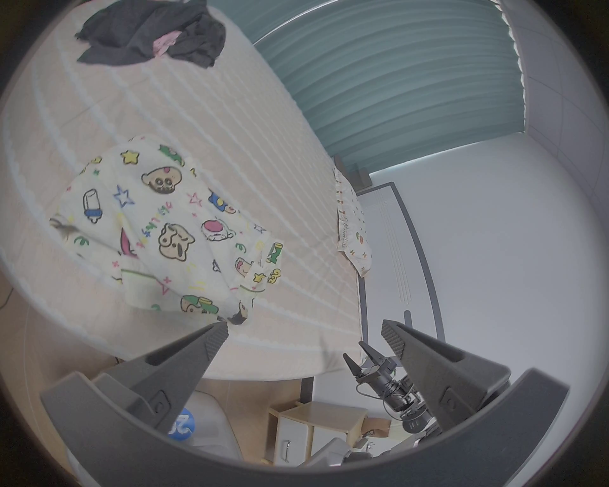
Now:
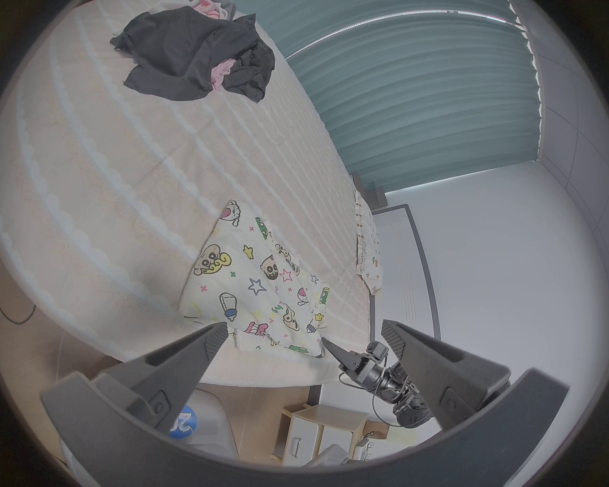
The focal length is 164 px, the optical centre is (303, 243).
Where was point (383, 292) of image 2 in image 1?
[372, 273]
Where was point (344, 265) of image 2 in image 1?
[320, 238]
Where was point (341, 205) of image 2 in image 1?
[316, 177]
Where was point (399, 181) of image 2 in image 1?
[382, 160]
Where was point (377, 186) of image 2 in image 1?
[360, 168]
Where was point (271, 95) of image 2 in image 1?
[226, 65]
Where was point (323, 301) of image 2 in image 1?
[273, 264]
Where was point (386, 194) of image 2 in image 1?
[370, 175]
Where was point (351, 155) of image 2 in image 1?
[330, 135]
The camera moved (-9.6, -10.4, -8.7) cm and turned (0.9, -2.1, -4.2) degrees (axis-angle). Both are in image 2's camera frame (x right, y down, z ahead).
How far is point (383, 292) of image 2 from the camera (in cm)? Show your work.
Same point in image 1: (372, 273)
Lens distortion: too large to triangulate
Estimated depth ~ 112.0 cm
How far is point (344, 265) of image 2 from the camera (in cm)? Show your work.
Same point in image 1: (320, 238)
Lens distortion: small
With the camera's turn undone = (320, 238) rotated by (-0.9, 2.1, 4.2) degrees = (326, 242)
Disparity in y = 242 - 265 = -23 px
Pixels from centre = 242 - 243 = -1 px
Depth = (focal length * move down - pixels from centre * move ahead) / disparity = (164 * (-10.4) - (-1) * (-8.7)) / (-23) = (-1705.6 - 8.7) / (-23) = -1714.3 / (-23) = 74.5 cm
